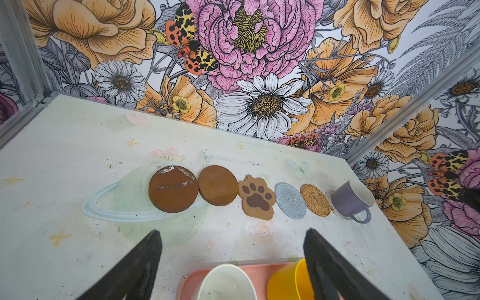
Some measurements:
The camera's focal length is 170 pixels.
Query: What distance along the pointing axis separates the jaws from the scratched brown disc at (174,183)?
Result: Looks like 25.3 centimeters.
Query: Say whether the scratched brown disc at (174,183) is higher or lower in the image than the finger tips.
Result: The scratched brown disc at (174,183) is higher in the image.
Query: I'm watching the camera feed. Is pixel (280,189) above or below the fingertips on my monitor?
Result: Pixel (280,189) appears above the fingertips in the photo.
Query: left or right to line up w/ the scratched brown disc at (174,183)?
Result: Going by the photo, left.
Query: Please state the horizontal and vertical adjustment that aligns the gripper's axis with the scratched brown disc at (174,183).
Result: Move the gripper 13.5 centimeters left and 16.4 centimeters down.
